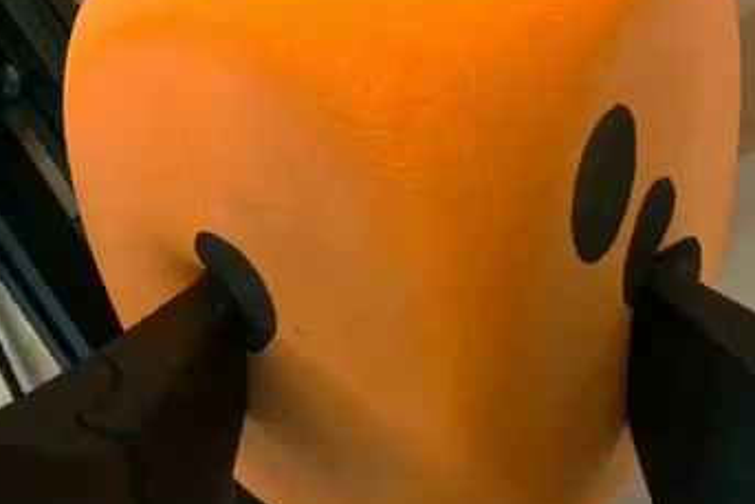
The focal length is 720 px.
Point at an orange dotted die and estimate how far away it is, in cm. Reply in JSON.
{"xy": [395, 174], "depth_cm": 6.7}
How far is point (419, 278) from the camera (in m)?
0.07
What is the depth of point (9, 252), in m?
0.20
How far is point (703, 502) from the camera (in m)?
0.07
